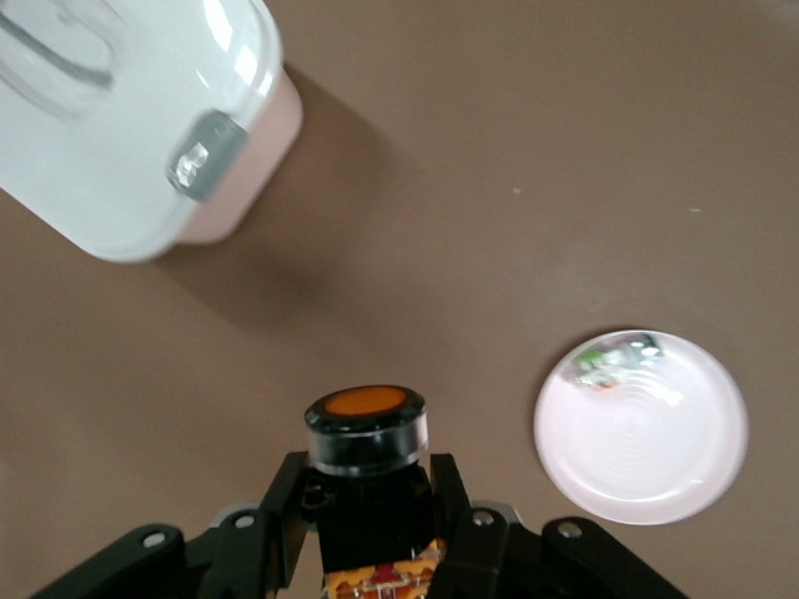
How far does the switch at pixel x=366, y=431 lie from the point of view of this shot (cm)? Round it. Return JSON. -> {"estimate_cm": 13}
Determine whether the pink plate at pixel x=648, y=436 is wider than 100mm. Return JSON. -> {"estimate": true}
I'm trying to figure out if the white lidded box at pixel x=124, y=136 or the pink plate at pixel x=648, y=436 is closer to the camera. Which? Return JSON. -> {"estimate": "white lidded box"}
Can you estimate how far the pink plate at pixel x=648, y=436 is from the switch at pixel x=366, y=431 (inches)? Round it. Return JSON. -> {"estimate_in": 17}
